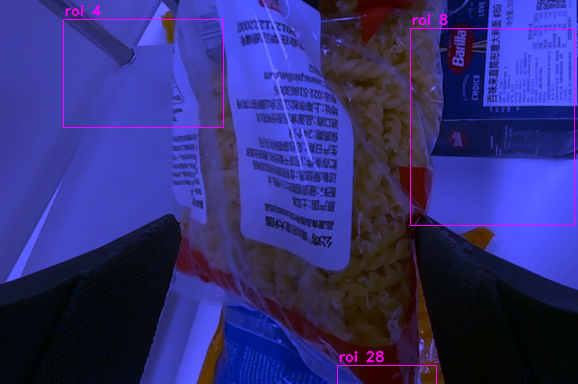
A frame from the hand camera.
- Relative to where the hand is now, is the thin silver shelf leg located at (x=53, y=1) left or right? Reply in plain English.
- My answer: left.
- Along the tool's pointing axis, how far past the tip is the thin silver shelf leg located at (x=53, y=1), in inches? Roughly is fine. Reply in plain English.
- About 13 inches.
